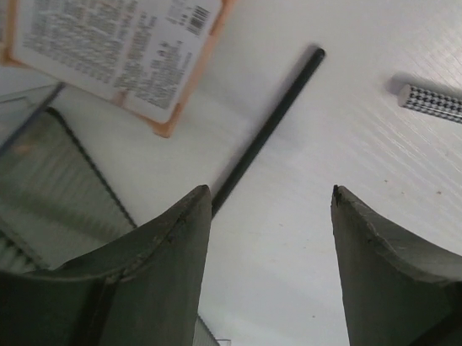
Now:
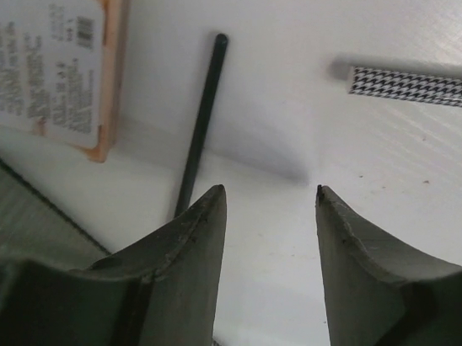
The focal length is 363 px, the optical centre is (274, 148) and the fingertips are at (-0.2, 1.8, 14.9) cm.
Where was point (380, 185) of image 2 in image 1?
[400, 191]
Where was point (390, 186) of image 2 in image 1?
[408, 192]
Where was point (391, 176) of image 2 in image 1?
[411, 184]
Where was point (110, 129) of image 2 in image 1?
[185, 107]
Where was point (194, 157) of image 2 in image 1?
[255, 148]
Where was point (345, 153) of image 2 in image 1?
[379, 159]
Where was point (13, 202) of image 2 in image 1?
[67, 169]
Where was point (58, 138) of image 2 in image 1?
[134, 110]
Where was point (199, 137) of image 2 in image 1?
[267, 131]
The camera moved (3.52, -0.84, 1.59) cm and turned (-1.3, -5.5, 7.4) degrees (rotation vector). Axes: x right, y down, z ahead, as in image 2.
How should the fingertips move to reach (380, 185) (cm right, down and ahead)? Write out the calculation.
Match in image 1: (400, 191)
Lens distortion: small
Corrected for the turn = (400, 191) rotated by (1.3, 5.5, -7.4) degrees = (444, 165)
Shift in x = 444 - 380 = 64 px
Pixels from centre = 444 - 274 = 170 px
Depth = (focal length * move right - pixels from centre * move ahead) / shift = (363 * 3.52 - 170 * 1.59) / 64 = (1277.76 - 270.3) / 64 = 1007.46 / 64 = 15.7 cm
Right of the camera = (x - centre x) * depth / focal length = (380 - 274) * 15.7 / 363 = 4.6 cm
Down from the camera = (y - centre y) * depth / focal length = (185 - 148) * 15.7 / 363 = 1.6 cm
From the fingertips = (right, down, depth) - fingertips = (4.6, 1.6, 15.7) - (-0.2, 1.8, 14.9) = (4.8, -0.2, 0.8) cm
Between the fingers? maybe
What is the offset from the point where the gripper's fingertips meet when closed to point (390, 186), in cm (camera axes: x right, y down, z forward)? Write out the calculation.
Match in image 1: (408, 192)
Lens distortion: small
Corrected for the turn = (408, 192) rotated by (1.3, 5.5, -7.4) degrees = (453, 165)
Shift in x = 453 - 390 = 63 px
Pixels from centre = 453 - 274 = 179 px
Depth = (focal length * move right - pixels from centre * move ahead) / shift = (363 * 3.52 - 179 * 1.59) / 63 = (1277.76 - 284.61) / 63 = 993.15 / 63 = 15.8 cm
Right of the camera = (x - centre x) * depth / focal length = (390 - 274) * 15.8 / 363 = 5.0 cm
Down from the camera = (y - centre y) * depth / focal length = (186 - 148) * 15.8 / 363 = 1.7 cm
From the fingertips = (right, down, depth) - fingertips = (5.0, 1.7, 15.8) - (-0.2, 1.8, 14.9) = (5.2, -0.1, 0.9) cm
Between the fingers? no
